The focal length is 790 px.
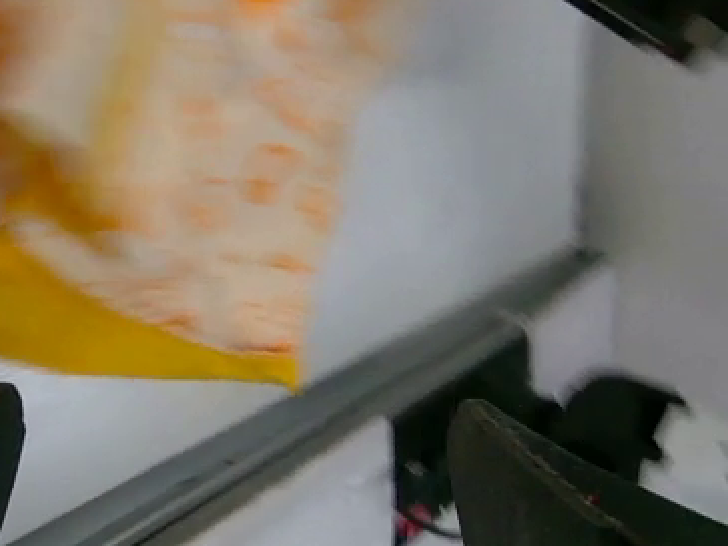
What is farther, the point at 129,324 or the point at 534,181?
the point at 534,181

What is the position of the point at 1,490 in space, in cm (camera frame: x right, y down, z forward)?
(-6.5, 3.9, 13.2)

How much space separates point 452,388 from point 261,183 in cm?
26.9

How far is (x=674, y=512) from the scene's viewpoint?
94 mm

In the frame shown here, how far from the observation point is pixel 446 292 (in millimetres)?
575

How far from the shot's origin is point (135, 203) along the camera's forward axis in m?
0.33

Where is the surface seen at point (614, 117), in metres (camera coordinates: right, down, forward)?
(0.229, -0.142, 0.770)

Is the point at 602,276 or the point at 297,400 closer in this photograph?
the point at 297,400

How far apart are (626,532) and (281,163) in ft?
1.02

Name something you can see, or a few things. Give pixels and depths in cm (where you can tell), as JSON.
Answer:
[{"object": "jacket", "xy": [123, 53]}, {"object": "rail", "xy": [283, 442], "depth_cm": 45.6}]

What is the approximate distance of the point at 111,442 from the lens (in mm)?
350

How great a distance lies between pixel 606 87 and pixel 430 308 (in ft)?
1.03

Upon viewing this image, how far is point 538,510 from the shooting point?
0.334ft

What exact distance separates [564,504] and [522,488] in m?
0.01

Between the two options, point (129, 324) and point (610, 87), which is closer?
point (129, 324)

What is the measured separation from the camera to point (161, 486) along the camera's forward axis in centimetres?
38.1

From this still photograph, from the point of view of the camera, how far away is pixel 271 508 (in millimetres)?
444

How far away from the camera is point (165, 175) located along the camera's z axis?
1.094 ft
